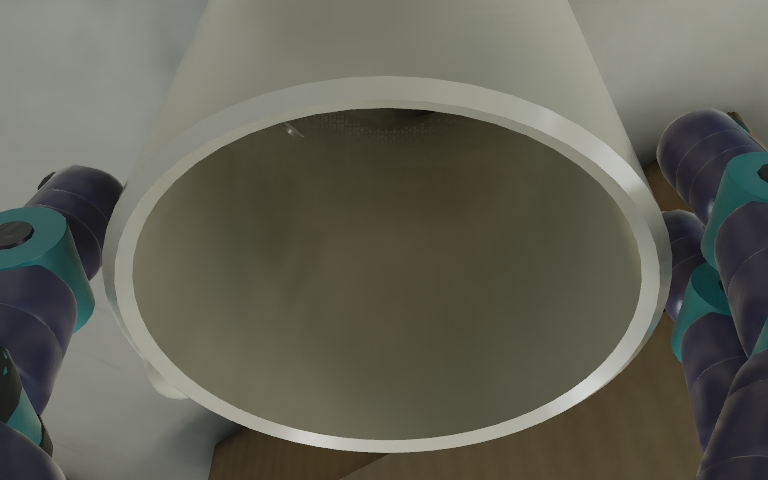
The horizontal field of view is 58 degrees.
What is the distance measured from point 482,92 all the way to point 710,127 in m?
0.048

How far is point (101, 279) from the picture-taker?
0.836 feet

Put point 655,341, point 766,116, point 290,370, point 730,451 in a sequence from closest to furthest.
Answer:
1. point 730,451
2. point 290,370
3. point 655,341
4. point 766,116

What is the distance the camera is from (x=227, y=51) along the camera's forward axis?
0.089m

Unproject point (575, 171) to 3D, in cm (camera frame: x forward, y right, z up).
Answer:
(13.1, 3.6, 1.3)

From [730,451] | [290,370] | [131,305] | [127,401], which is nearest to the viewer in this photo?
[730,451]

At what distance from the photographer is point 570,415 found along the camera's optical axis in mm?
171

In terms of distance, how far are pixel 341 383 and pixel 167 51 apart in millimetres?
108

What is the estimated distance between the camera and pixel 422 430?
12.9cm

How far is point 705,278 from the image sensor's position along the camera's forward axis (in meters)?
0.105

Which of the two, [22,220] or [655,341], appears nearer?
[22,220]

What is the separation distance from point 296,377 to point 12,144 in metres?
0.137

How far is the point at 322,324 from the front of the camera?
14.3cm

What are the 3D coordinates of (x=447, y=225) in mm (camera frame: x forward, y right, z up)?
(163, 15, 3)

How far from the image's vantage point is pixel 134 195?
0.085 m

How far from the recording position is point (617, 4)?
0.178 metres

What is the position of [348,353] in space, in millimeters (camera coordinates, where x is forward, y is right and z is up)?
(140, -7, -23)

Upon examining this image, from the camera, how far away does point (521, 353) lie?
5.09 inches

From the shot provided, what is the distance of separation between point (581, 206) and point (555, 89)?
0.161 ft

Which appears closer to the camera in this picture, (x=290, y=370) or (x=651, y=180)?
(x=290, y=370)

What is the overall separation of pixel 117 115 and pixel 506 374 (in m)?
0.140

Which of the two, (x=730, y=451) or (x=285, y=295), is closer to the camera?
(x=730, y=451)

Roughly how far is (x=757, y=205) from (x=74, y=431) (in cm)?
32.8
